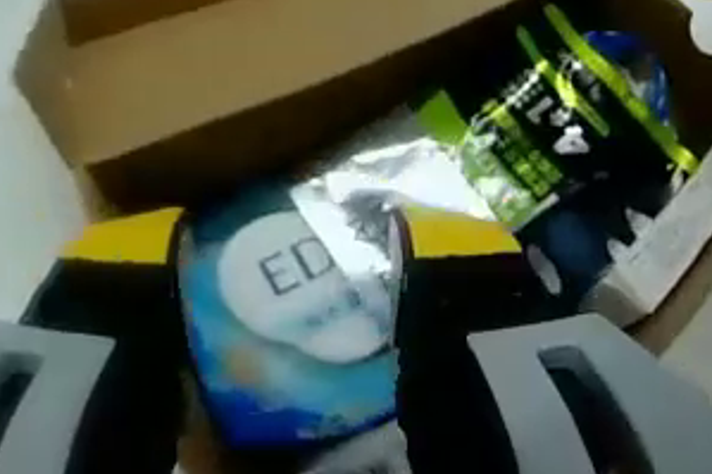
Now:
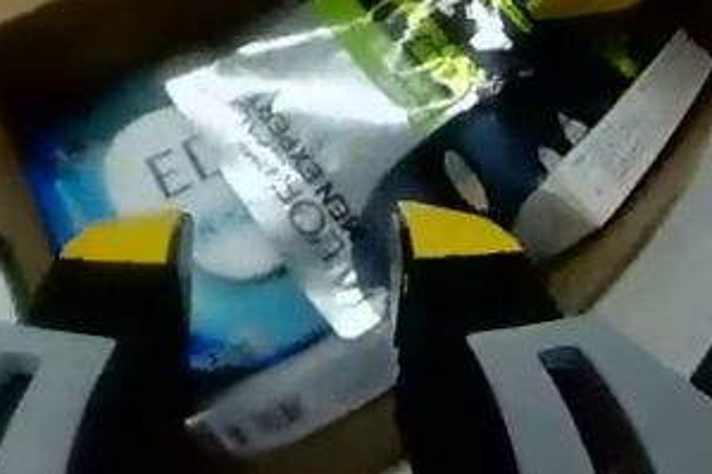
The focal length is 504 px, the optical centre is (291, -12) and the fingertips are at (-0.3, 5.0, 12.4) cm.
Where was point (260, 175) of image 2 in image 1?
[365, 271]
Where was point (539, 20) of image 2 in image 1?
[616, 123]
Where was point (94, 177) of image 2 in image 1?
[208, 278]
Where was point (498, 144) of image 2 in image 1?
[573, 237]
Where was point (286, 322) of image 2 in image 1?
[379, 397]
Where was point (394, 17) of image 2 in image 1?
[488, 126]
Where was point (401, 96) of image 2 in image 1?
[493, 198]
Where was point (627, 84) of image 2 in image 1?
[684, 180]
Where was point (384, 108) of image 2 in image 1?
[478, 208]
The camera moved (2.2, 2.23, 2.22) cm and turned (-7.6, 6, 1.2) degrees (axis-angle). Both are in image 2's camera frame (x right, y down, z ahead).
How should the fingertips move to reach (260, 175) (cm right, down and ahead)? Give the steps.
In image 1: (365, 271)
Lens distortion: too large to triangulate
Depth ≈ 16.5 cm
Right of the camera ≈ -1.1 cm
Down from the camera ≈ 6.4 cm
Offset = (right, down, depth) − fingertips = (-1.1, 6.4, 16.5) − (-0.3, 5.0, 12.4) = (-0.8, 1.4, 4.1) cm
Between the fingers? no
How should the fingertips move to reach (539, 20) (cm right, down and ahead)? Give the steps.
In image 1: (616, 123)
Lens distortion: too large to triangulate
Depth ≈ 18.9 cm
Right of the camera ≈ 10.2 cm
Down from the camera ≈ 1.3 cm
Offset = (right, down, depth) − fingertips = (10.2, 1.3, 18.9) − (-0.3, 5.0, 12.4) = (10.5, -3.7, 6.5) cm
Between the fingers? no
